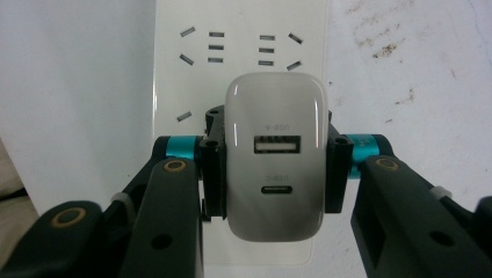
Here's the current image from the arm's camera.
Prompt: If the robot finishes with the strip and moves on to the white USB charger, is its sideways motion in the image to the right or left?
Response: right

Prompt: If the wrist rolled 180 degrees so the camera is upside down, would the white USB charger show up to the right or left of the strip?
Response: left

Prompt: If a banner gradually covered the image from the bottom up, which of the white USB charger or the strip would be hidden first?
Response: the white USB charger

